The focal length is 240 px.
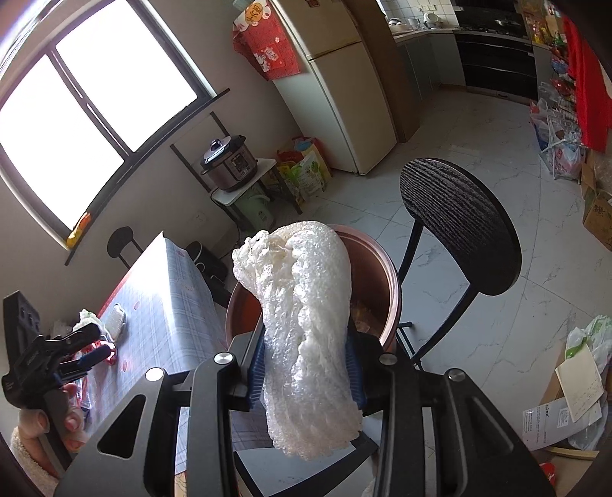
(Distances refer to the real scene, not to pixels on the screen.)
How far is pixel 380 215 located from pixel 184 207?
49.10 inches

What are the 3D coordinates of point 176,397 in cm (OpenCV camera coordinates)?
(-4.4, 4.9, 6.1)

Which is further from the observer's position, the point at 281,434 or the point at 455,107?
the point at 455,107

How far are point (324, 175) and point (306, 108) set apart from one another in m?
0.501

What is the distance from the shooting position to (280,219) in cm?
162.3

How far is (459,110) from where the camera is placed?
157.3 centimetres

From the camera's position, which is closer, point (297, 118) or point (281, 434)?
point (281, 434)

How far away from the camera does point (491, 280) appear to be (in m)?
0.210

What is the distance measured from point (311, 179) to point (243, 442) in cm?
150.9

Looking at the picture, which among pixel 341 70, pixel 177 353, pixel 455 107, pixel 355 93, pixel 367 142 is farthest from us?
pixel 455 107

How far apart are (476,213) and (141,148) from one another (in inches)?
67.24

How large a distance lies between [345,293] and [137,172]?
1547 mm

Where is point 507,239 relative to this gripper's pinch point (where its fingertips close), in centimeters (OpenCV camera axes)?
(21.0, -5.2, 4.8)

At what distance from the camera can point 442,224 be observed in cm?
28.4

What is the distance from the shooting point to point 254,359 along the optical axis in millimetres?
79

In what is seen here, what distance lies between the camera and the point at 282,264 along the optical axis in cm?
10.0

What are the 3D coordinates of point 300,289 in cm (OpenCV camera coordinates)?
(-0.1, 1.3, 8.9)

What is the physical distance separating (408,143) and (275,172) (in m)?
1.068

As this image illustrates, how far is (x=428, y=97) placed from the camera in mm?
1903

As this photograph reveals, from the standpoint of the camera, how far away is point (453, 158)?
127.7 centimetres

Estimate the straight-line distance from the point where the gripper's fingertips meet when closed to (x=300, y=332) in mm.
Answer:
47

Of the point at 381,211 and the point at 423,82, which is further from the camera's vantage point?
the point at 423,82

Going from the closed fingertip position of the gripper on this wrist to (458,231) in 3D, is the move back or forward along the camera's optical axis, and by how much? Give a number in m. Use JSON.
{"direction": "forward", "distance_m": 0.123}

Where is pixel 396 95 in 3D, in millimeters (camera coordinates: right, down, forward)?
(671, -1160, 1324)

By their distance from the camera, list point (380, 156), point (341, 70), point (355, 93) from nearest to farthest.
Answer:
point (341, 70) < point (355, 93) < point (380, 156)

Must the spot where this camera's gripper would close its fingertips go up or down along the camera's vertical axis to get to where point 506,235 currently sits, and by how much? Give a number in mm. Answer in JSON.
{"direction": "up", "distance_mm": 57}

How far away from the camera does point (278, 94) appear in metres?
1.447
